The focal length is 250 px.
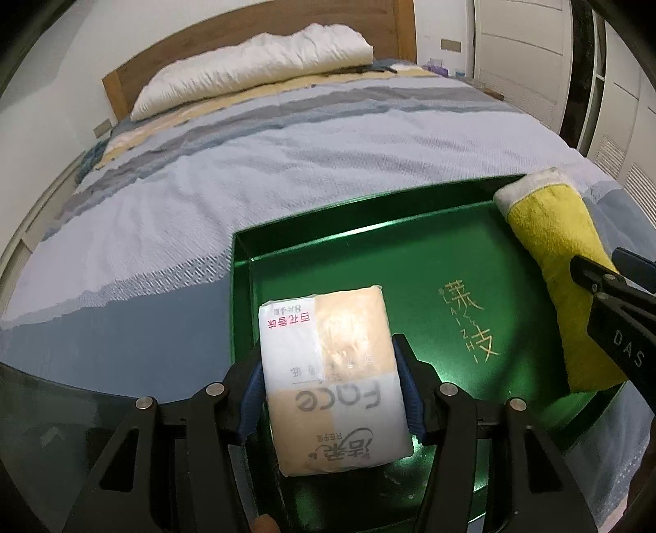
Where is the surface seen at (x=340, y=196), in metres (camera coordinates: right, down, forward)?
(0.012, -0.083, 0.252)

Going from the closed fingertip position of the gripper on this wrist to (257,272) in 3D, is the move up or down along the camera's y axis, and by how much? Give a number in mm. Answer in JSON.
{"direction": "up", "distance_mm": 38}

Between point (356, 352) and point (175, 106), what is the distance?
3.935 ft

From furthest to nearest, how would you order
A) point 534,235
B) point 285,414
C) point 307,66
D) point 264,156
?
point 307,66, point 264,156, point 534,235, point 285,414

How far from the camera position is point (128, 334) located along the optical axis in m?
0.179

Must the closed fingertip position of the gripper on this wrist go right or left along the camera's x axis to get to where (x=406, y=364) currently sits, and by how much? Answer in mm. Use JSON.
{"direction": "right", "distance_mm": 31}

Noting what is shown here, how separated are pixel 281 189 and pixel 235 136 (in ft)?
0.863

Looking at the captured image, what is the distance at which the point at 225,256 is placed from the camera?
0.718 ft

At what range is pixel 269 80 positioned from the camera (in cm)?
73.6

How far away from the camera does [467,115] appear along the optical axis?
40.5 cm

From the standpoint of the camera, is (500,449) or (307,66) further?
(307,66)

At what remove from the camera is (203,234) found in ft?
0.798

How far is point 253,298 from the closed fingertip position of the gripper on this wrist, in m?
0.079

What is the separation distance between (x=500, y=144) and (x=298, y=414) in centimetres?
47.6

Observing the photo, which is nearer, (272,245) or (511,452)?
(511,452)

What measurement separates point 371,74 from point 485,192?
85.4 cm

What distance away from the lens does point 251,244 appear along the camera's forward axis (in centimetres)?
20.0

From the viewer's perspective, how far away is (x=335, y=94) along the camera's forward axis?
1.766 feet

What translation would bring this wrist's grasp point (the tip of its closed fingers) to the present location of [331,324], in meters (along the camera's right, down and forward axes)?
(0.001, -0.016, -0.030)

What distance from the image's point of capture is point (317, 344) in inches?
3.81

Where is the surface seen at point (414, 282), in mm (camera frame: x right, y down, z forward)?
(61, 4, 176)

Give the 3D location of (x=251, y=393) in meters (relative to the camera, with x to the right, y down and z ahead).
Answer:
(-0.028, 0.041, 0.080)

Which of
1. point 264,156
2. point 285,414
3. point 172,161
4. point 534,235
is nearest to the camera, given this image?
point 285,414

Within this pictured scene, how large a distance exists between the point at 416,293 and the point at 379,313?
0.078 m

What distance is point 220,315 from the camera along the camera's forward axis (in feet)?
0.600

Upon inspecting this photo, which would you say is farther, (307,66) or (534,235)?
(307,66)

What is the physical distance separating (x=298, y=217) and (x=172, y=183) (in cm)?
30.2
